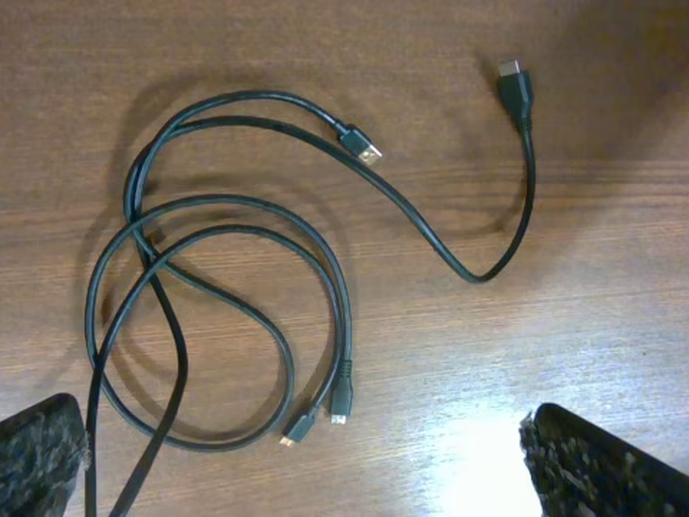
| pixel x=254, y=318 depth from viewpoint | 31.2 cm |
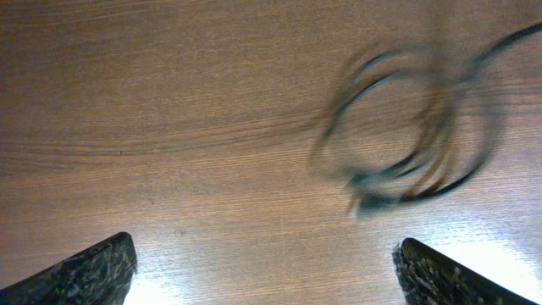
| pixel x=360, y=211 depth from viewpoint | 31.2 cm |
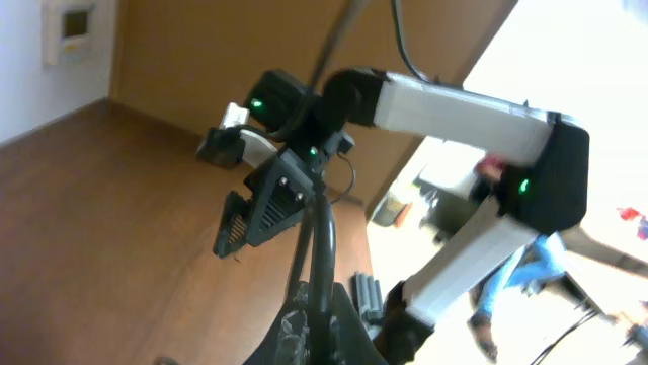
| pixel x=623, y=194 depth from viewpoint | 284.6 cm |
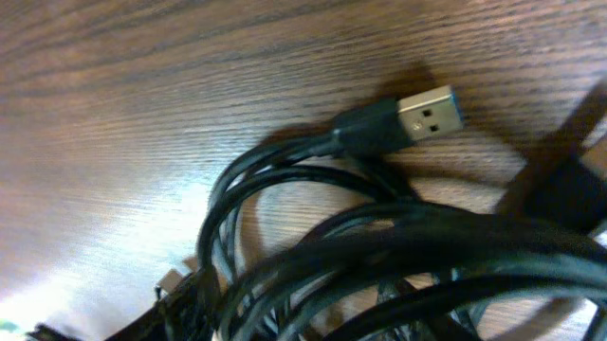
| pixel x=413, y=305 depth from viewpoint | 7.0 cm |
